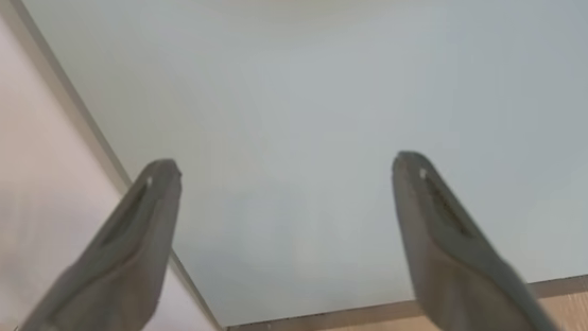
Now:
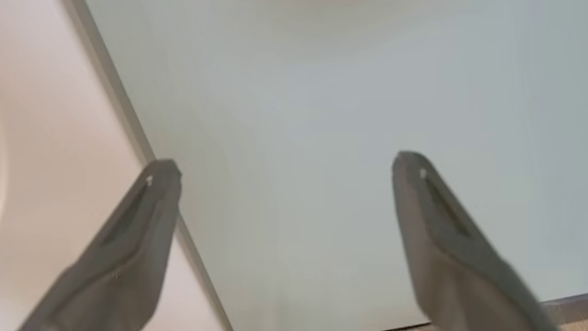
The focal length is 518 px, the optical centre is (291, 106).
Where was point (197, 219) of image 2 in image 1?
hidden
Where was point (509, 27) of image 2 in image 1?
out of view
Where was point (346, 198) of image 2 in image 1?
[354, 165]
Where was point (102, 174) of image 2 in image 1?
[15, 131]
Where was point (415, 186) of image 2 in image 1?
on the gripper
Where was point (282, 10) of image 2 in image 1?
out of view
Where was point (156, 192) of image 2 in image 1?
on the gripper
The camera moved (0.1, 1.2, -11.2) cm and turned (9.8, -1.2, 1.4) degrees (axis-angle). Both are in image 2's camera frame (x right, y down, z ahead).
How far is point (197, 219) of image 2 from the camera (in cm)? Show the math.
In image 1: hidden, so can't triangulate
Depth ≈ 40.1 cm
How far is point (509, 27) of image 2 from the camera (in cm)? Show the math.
In image 1: out of view, so can't triangulate
Depth ≈ 32.5 cm
